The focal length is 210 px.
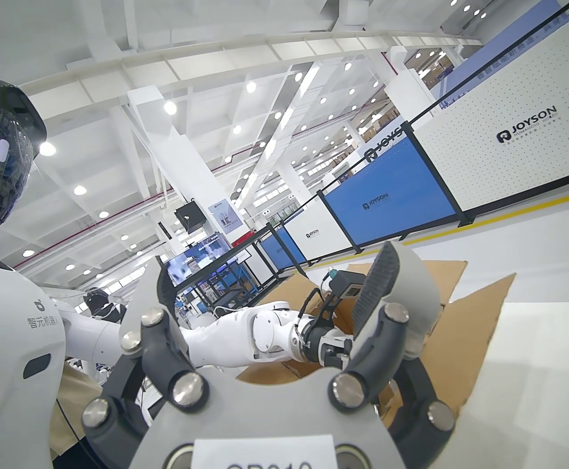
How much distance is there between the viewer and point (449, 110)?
67.88 inches

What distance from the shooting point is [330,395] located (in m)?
0.061

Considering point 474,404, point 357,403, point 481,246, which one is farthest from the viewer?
point 481,246

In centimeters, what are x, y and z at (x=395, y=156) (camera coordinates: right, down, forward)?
(130.5, -88.2, 226.8)

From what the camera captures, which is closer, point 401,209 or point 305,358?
point 305,358

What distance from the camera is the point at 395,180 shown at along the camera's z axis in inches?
95.37

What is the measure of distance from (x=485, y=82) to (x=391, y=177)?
3.719 feet

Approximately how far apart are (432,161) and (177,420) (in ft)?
8.729

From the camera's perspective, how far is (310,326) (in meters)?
0.349

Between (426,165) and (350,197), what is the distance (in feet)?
3.429

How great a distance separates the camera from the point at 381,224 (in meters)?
2.901

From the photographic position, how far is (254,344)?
0.408m

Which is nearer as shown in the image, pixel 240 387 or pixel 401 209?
pixel 240 387

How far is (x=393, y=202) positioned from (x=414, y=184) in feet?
1.115

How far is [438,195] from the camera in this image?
85.56 inches

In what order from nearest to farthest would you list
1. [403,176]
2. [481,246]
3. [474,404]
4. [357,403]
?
[357,403], [474,404], [481,246], [403,176]

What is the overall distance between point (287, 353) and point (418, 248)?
8.128 ft

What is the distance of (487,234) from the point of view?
1711mm

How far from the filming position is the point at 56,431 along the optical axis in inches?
21.49

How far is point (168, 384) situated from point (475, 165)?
2.612 metres

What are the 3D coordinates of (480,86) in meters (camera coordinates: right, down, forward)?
(1.600, -1.191, 1.487)

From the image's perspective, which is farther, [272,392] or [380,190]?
[380,190]

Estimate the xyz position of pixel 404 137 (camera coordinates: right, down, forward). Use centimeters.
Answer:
(131.0, -102.4, 210.5)
